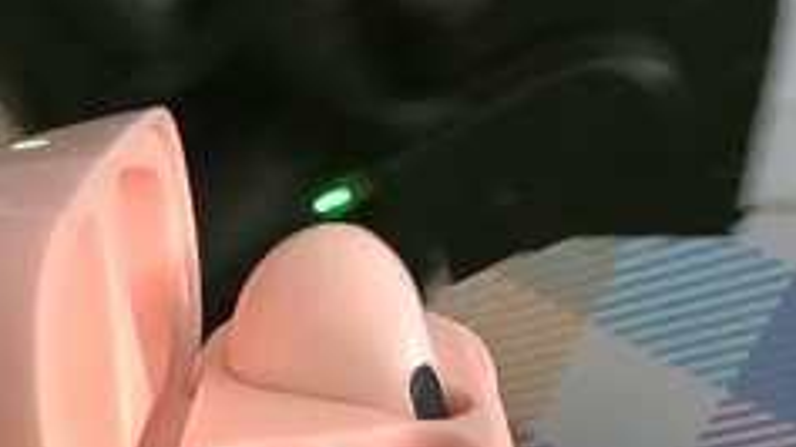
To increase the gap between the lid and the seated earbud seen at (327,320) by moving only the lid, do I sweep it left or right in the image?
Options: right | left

left

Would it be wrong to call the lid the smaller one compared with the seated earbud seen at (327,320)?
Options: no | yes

yes

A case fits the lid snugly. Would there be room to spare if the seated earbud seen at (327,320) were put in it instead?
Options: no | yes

yes

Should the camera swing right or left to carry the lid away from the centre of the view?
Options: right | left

right

